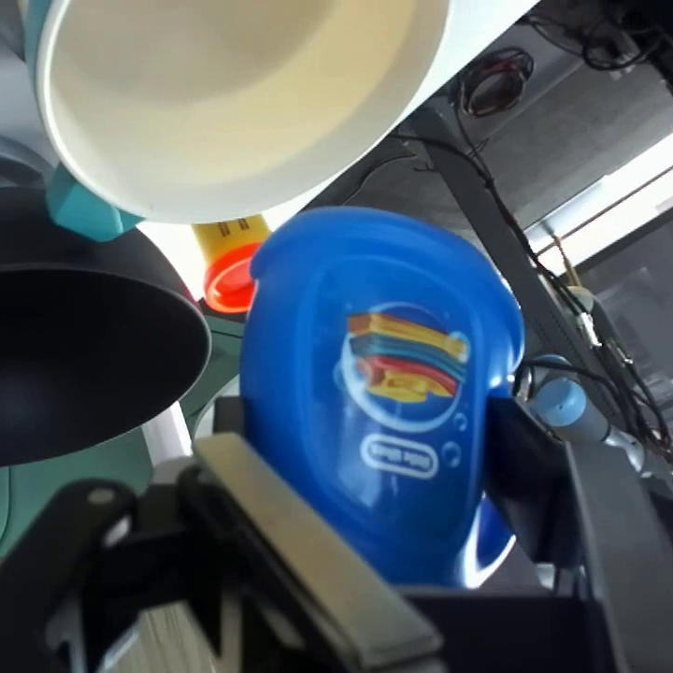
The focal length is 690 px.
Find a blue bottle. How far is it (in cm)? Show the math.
Position in the image: (385, 333)
Opposite edges: (241, 387), (485, 403)
Apparent span = √((485 - 241)² + (403 - 387)²) = 245 px
Actual span ≈ 5.3 cm
Depth = focal length · actual span / apparent span = 690 · 5.3 / 245 = 14.9 cm
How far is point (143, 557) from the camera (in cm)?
10.9
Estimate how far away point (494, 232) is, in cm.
173.7
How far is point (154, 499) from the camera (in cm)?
12.0
